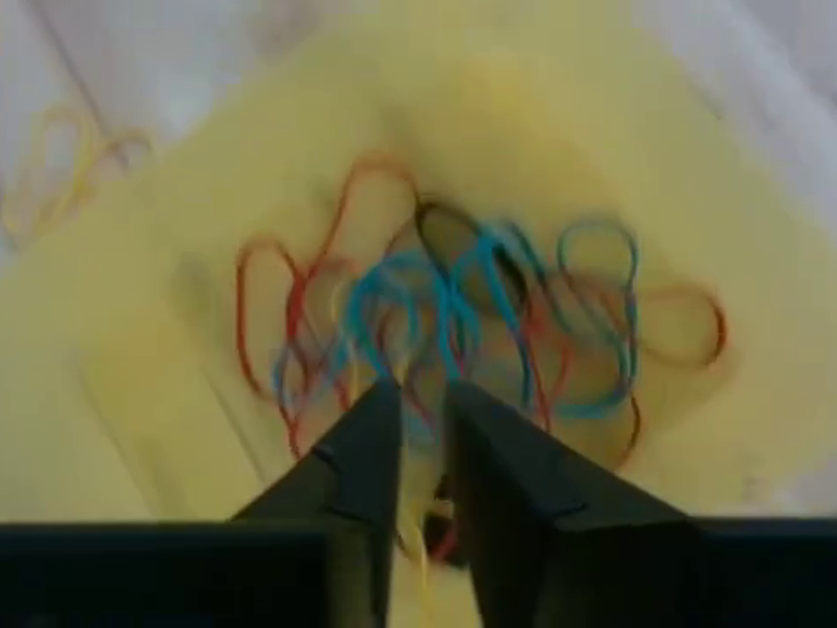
The up/down offset of the yellow bin seen at (541,116) from the tool axis, in the gripper frame, is 2 inches up.
The off-center distance of the yellow bin seen at (541,116) from the gripper centerline is 2 inches right.
The yellow bin seen at (541,116) has a depth from the camera of 9 inches.
